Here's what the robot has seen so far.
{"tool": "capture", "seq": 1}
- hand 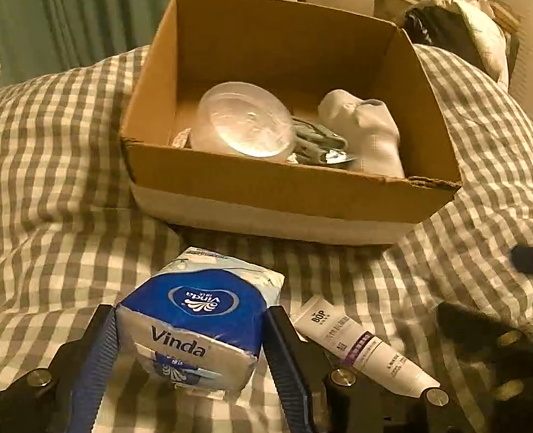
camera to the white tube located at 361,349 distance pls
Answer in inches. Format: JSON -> {"estimate_in": 8.0}
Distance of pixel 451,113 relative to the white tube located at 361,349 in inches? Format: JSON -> {"estimate_in": 10.8}
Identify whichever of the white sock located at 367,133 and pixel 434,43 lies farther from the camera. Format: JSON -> {"estimate": "pixel 434,43"}
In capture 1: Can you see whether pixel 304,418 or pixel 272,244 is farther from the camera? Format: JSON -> {"estimate": "pixel 272,244"}
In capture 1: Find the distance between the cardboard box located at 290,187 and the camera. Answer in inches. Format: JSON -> {"estimate_in": 7.7}
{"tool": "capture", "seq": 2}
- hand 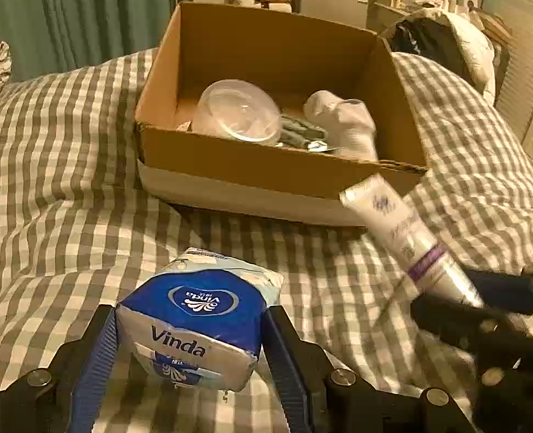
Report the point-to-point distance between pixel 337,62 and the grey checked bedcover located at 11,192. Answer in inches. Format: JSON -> {"estimate_in": 14.5}
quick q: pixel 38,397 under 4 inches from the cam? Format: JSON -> {"estimate": true}
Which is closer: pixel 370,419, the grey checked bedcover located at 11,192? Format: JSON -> {"estimate": "pixel 370,419"}
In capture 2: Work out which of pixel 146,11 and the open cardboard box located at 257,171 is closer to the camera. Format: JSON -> {"estimate": "open cardboard box located at 257,171"}
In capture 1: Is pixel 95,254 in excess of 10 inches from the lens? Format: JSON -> {"estimate": false}
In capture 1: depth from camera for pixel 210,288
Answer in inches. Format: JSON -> {"estimate_in": 4.9}
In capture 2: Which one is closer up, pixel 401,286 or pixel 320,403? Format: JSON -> {"estimate": "pixel 320,403"}
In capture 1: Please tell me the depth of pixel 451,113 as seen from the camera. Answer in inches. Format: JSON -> {"estimate_in": 12.8}
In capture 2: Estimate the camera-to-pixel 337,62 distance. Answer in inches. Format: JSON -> {"estimate_in": 13.9}
